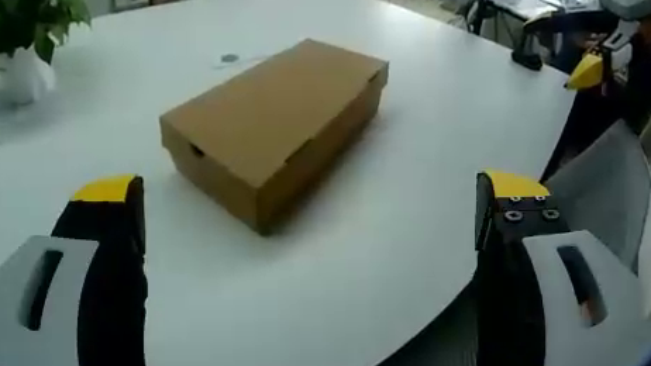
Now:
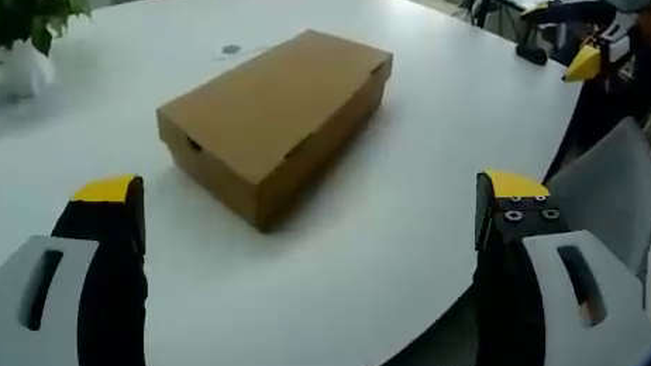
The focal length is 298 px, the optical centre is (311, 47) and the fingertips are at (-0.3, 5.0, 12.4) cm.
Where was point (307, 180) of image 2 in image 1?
[306, 186]
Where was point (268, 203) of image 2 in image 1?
[268, 207]
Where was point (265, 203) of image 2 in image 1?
[265, 207]
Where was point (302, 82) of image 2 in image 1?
[300, 90]
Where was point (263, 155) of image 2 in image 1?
[263, 160]
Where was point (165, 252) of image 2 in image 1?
[165, 253]
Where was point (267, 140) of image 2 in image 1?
[267, 145]
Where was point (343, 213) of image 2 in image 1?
[339, 218]
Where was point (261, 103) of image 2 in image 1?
[261, 110]
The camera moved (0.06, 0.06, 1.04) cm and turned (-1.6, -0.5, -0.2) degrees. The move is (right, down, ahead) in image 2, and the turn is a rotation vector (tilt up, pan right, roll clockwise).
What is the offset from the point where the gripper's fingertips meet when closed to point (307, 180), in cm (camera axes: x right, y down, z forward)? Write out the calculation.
Same point in image 1: (306, 186)
Lens distortion: small
Corrected for the turn = (306, 186) rotated by (1.6, 0.5, 0.2) degrees = (308, 176)
Parallax in y = 176 - 180 = -4 px, too small to triangulate
Depth by eye: about 31.6 cm
Right of the camera: about -0.4 cm
Down from the camera: about 15.3 cm
From the fingertips = (right, down, depth) - fingertips = (-0.4, 15.3, 31.6) - (-0.3, 5.0, 12.4) = (-0.1, 10.3, 19.2) cm
Between the fingers? no
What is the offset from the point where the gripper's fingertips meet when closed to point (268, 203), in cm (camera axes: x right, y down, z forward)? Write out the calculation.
Same point in image 1: (268, 207)
Lens distortion: too large to triangulate
Depth by eye: about 24.9 cm
Right of the camera: about -4.0 cm
Down from the camera: about 14.6 cm
From the fingertips = (right, down, depth) - fingertips = (-4.0, 14.6, 24.9) - (-0.3, 5.0, 12.4) = (-3.7, 9.6, 12.5) cm
Between the fingers? no
